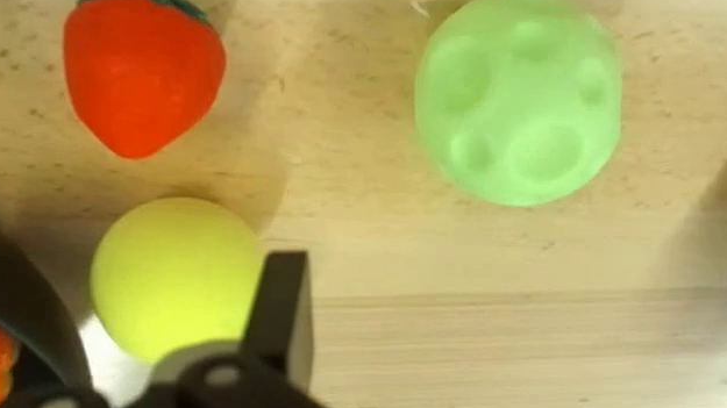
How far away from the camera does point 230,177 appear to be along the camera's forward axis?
0.31 meters

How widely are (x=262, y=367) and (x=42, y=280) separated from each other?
8.59 inches

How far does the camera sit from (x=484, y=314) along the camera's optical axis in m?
0.35

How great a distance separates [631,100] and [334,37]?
108mm

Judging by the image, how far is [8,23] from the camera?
0.905 feet

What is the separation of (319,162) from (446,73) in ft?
0.27

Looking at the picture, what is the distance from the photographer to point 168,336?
0.27 m

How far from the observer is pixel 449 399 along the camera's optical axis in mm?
377

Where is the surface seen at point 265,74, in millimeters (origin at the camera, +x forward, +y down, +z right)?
(289, -42, -32)

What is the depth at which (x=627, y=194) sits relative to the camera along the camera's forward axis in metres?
0.32

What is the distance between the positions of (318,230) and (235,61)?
0.07 meters

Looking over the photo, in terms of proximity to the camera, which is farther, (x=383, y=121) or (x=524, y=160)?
(x=383, y=121)

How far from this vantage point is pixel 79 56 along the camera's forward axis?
242 millimetres

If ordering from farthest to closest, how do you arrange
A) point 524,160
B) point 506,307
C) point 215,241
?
point 506,307, point 215,241, point 524,160

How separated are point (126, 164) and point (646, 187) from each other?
0.625ft

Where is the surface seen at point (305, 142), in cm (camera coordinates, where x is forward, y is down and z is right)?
(30.3, -2.1, -2.0)

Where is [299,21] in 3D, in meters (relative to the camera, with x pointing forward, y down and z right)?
(0.279, -0.058, -0.020)

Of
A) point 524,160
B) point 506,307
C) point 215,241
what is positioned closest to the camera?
point 524,160

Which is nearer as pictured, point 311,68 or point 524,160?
point 524,160

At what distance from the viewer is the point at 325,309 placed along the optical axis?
1.133ft

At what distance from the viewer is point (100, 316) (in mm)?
286

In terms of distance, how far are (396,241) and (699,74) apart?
4.93 inches

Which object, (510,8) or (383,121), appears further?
(383,121)
